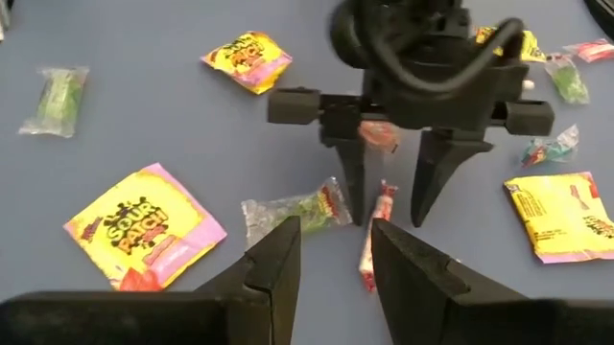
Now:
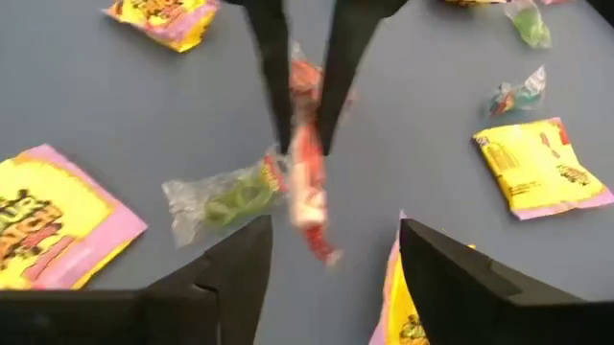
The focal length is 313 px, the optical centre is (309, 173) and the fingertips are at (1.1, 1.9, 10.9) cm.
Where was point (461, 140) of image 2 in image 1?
[494, 186]
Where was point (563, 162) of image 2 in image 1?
[591, 214]
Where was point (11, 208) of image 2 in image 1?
[136, 210]
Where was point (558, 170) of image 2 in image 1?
[585, 221]
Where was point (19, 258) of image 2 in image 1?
[141, 247]
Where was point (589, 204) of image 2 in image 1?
[611, 256]
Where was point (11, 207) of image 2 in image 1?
[135, 209]
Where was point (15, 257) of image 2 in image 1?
[138, 246]
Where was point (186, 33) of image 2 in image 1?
[263, 79]
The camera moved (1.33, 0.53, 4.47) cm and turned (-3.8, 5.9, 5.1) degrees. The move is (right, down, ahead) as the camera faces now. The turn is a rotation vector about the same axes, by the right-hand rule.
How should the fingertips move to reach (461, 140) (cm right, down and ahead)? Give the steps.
In image 1: (494, 186)
Lens distortion: small
Without the rotation = (494, 186) rotated by (3.8, -5.9, -5.1) degrees = (453, 151)
Shift in y = 151 − 140 = 11 px
Pixels from centre = 151 − 173 = -22 px
Depth = (focal length × move down − pixels from centre × move ahead) ÷ shift = (313 × 0.53 − (-22) × 4.47) ÷ 11 = (165.89 − (-98.34)) ÷ 11 = 264.23 ÷ 11 = 24.0 cm
Right of the camera ≈ 11.8 cm
Down from the camera ≈ -2.6 cm
Offset = (right, down, depth) − fingertips = (11.8, -2.6, 24.0) − (1.1, 1.9, 10.9) = (10.7, -4.5, 13.1) cm
Between the fingers? no
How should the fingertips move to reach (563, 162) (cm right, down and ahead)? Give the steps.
In image 1: (591, 214)
Lens distortion: small
Without the rotation = (591, 214) rotated by (3.8, -5.9, -5.1) degrees = (538, 169)
Shift in x = 538 − 563 = -25 px
Pixels from centre = 538 − 309 = 229 px
Depth = (focal length × move right − pixels from centre × move ahead) ÷ shift = (313 × 1.33 − 229 × 4.47) ÷ (-25) = (416.29 − 1023.63) ÷ (-25) = -607.34 ÷ (-25) = 24.3 cm
Right of the camera ≈ 20.0 cm
Down from the camera ≈ -0.9 cm
Offset = (right, down, depth) − fingertips = (20.0, -0.9, 24.3) − (1.1, 1.9, 10.9) = (18.9, -2.8, 13.4) cm
Between the fingers? no
